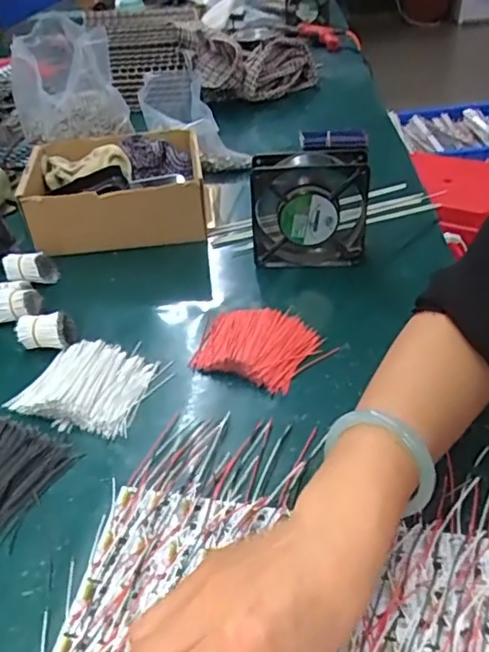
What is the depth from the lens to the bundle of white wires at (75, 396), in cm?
50.4
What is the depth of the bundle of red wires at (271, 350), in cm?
52.9
